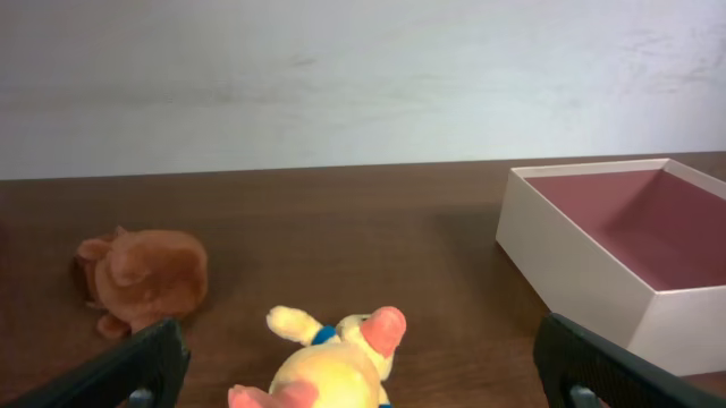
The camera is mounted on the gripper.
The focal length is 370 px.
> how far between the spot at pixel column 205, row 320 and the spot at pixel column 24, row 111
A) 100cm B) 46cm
B
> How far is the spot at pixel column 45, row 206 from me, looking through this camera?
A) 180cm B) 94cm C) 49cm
C
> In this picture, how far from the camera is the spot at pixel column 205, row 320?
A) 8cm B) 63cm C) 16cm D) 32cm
D
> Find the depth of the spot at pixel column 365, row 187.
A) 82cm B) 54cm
B
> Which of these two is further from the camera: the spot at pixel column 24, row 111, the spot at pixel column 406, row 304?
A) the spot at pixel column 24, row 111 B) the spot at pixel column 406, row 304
A
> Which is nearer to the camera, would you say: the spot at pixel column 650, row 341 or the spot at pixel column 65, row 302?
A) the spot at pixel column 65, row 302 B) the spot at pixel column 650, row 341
B
